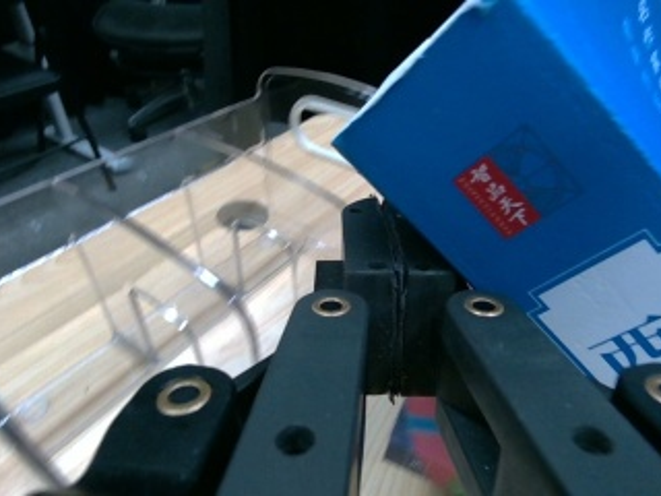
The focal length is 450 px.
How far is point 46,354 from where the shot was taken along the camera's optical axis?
30.0cm

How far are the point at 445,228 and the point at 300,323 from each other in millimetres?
33

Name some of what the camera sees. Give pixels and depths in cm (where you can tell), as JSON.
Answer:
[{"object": "clear acrylic rack", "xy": [170, 218]}, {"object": "small red label", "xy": [496, 197]}, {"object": "blue cover", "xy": [624, 156], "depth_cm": 6.8}]

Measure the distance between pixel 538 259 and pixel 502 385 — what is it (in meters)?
0.036

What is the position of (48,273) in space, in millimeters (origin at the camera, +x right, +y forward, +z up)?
(-217, 354, -20)

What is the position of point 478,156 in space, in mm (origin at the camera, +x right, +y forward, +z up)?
(25, 76, 16)

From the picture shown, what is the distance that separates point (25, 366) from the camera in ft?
0.962

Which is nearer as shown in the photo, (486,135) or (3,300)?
(486,135)

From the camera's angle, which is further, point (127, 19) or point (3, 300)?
point (127, 19)

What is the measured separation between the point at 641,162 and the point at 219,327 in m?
0.292

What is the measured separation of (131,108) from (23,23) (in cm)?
60.8

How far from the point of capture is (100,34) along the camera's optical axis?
5.524ft

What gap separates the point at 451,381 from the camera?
83 millimetres

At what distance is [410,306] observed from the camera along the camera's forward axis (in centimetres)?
8.9

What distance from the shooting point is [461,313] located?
75 millimetres

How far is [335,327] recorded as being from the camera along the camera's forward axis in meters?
0.072

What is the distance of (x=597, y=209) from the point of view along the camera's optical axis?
0.085 meters

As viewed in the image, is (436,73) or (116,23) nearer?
(436,73)
